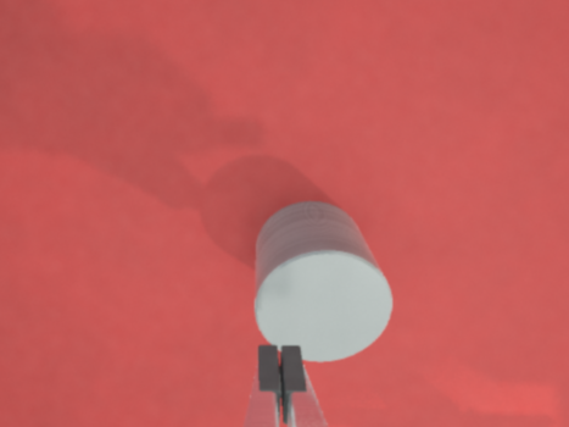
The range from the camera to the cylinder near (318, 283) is 146 millimeters.
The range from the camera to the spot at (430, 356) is 233 millimeters.
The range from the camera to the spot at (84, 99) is 156 millimeters.
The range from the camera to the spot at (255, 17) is 147 millimeters.
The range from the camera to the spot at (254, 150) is 171 millimeters.
